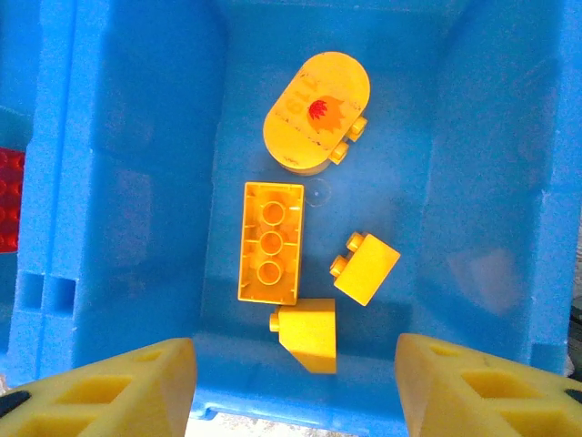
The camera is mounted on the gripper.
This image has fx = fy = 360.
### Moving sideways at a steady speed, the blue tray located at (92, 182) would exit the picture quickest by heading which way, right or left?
left

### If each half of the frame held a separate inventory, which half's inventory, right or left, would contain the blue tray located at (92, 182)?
left

